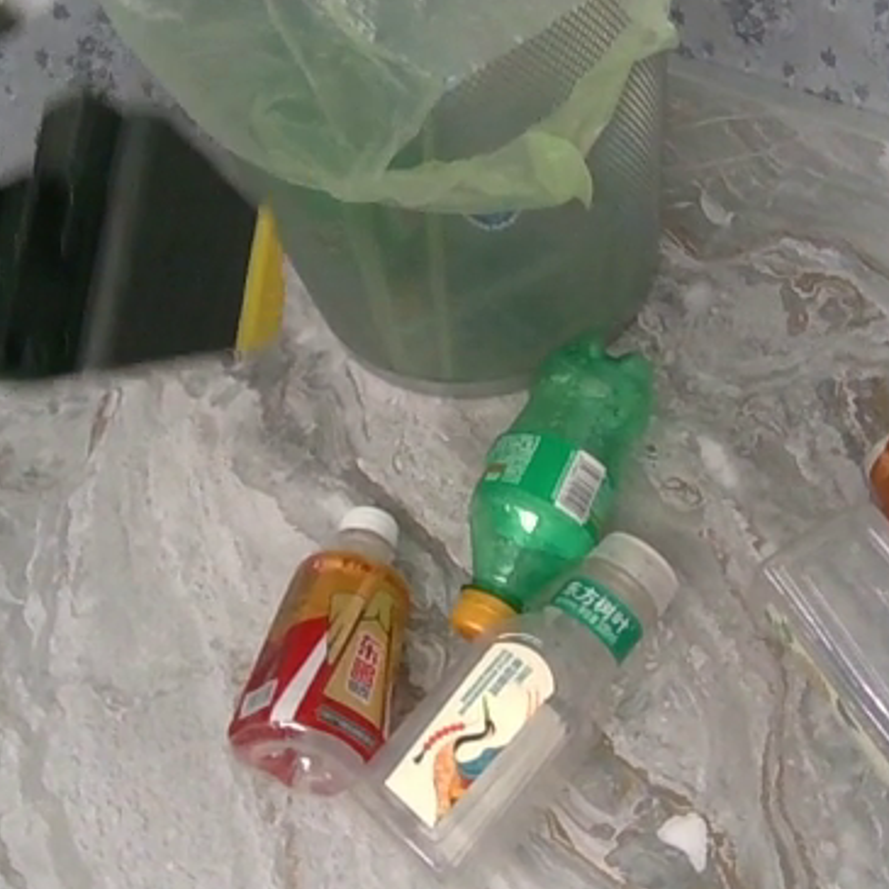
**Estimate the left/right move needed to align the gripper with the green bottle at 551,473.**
5.7cm right, roughly.

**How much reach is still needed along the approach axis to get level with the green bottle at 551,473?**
Roughly 30.2cm.

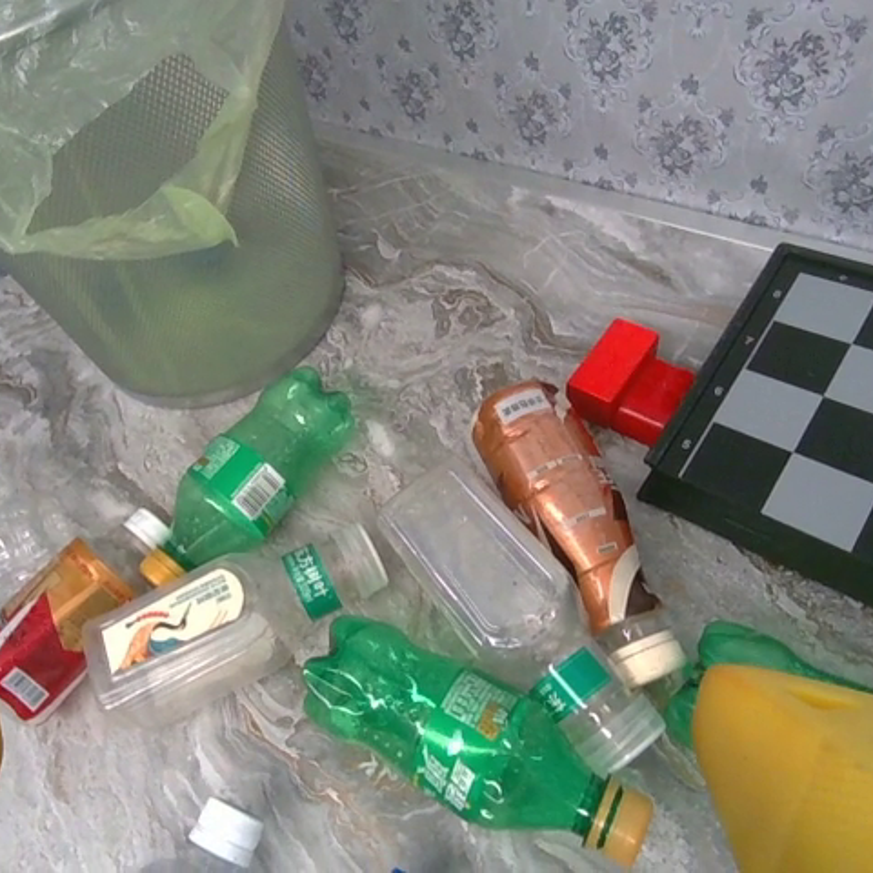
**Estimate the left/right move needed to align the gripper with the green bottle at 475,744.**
5.8cm right, roughly.

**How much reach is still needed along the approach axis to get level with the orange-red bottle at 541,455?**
Roughly 26.1cm.

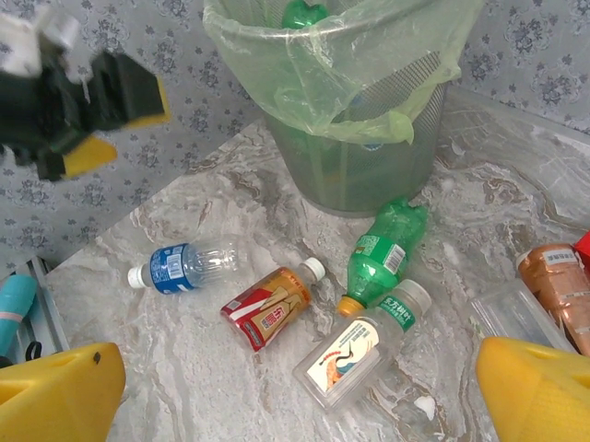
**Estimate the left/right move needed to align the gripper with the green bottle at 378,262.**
9.0cm right, roughly.

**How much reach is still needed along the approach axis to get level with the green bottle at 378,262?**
Roughly 26.8cm.

